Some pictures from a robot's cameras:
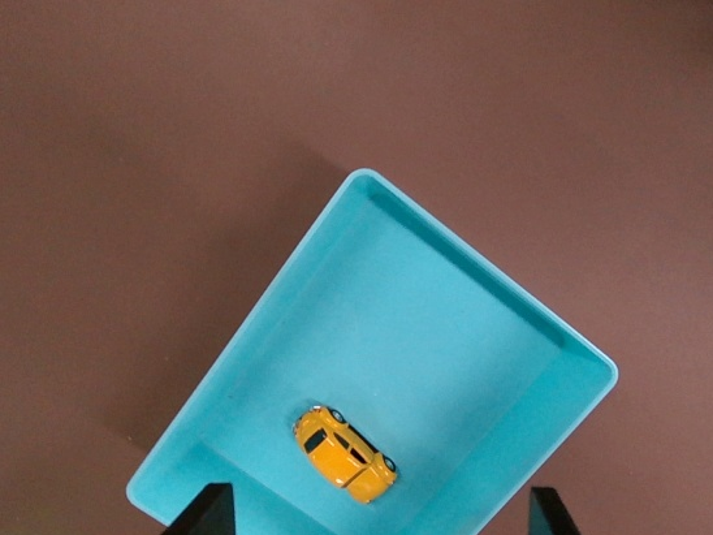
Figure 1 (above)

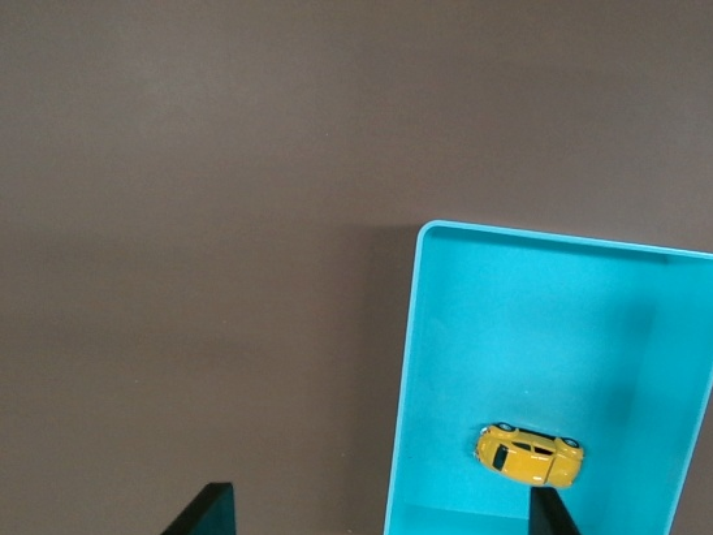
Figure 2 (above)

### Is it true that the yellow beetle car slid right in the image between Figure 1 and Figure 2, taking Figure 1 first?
yes

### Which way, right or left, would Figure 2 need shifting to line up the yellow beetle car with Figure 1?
left

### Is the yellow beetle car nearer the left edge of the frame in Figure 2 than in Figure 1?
no

